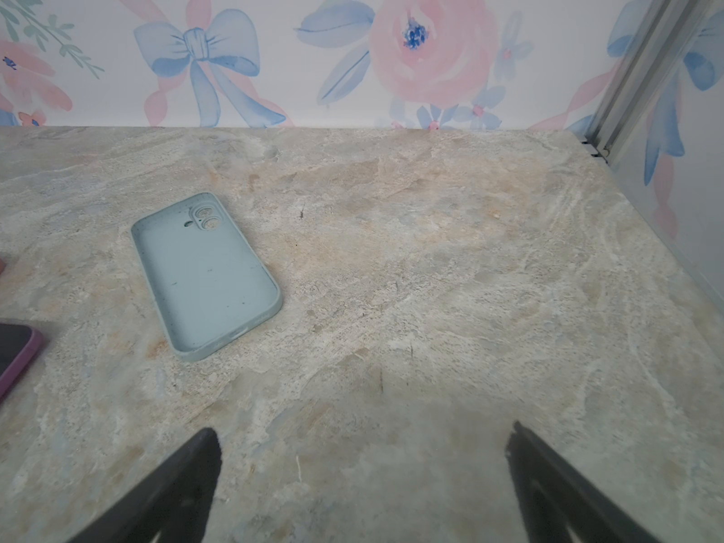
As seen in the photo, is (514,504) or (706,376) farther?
(706,376)

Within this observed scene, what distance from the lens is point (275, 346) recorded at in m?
0.20

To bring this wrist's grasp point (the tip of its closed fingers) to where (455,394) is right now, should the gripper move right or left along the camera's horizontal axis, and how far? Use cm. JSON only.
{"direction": "right", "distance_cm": 5.6}

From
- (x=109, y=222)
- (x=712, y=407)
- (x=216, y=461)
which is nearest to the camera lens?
(x=216, y=461)

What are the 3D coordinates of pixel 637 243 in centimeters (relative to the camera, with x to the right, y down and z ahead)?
(23.3, -2.2, 25.5)

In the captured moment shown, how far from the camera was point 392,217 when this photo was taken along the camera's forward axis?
27.9 cm

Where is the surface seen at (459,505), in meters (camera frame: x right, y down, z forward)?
(0.048, 0.107, 0.147)

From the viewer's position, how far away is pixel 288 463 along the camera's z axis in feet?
0.52

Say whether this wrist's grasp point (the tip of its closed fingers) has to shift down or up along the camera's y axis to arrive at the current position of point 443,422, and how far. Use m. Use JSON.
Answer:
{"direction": "down", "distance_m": 0.029}

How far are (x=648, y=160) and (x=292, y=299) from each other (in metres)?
0.42

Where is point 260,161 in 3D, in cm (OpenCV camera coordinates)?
(-11.3, -11.4, 33.9)

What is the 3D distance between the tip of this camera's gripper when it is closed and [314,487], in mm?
81

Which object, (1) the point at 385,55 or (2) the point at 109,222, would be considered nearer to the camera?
(2) the point at 109,222

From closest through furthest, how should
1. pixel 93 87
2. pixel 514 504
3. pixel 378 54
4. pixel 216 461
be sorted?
1. pixel 216 461
2. pixel 514 504
3. pixel 378 54
4. pixel 93 87

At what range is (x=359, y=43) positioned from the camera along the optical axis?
35.3 centimetres

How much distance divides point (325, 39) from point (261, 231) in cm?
23.7

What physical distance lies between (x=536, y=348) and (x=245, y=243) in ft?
0.75

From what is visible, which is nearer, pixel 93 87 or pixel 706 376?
pixel 706 376

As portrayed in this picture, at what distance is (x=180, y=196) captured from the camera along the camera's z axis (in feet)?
1.00

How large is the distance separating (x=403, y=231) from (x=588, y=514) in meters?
0.22

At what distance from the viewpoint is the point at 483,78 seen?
0.37 meters

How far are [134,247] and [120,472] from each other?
156 millimetres

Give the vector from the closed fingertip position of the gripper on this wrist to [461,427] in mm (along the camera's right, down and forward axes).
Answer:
(55, 31, 74)

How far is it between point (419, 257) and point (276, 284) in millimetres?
114

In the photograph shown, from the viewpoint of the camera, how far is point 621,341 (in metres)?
0.20

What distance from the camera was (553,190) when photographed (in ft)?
0.99

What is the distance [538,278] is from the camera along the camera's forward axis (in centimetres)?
23.3
